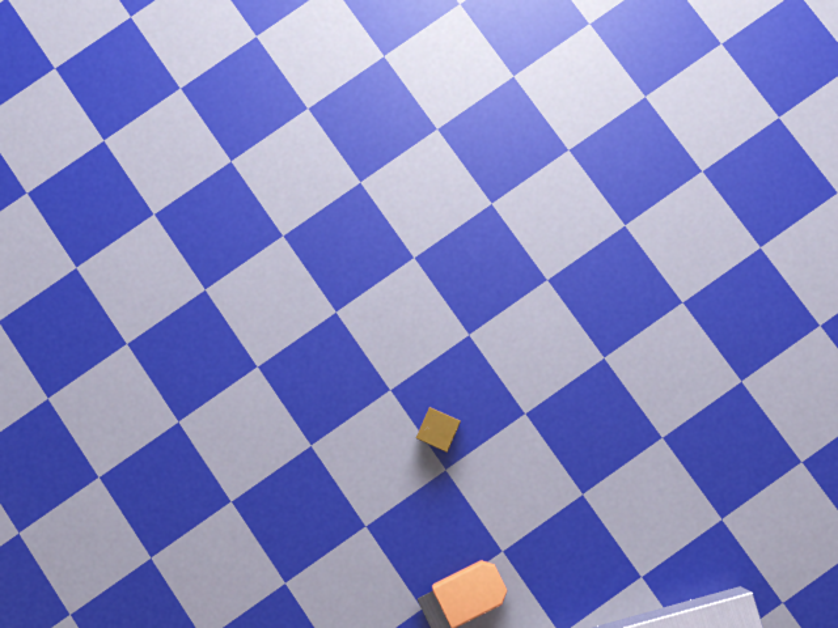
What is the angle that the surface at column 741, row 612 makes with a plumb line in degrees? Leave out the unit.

90

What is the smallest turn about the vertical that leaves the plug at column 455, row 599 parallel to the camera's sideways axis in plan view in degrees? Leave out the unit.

26

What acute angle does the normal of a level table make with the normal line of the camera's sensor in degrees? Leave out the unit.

8

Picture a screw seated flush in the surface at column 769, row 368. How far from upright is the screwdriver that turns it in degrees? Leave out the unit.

0

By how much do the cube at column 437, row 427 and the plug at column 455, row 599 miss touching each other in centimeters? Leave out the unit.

6

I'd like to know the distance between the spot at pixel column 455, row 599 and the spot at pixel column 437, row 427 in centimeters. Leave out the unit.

10

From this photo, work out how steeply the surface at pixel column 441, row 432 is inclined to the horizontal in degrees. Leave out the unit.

0

